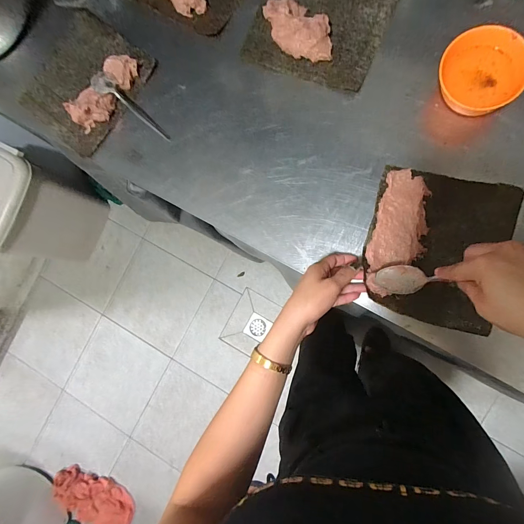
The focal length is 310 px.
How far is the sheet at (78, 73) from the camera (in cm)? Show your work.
Edges: (119, 34), (49, 130)
Actual size ≈ 19.6 cm
Apparent size = √((119 - 49)² + (130 - 34)²) = 119 px
Depth = focal length · actual size / apparent size = 310 · 19.6 / 119 = 51.1 cm
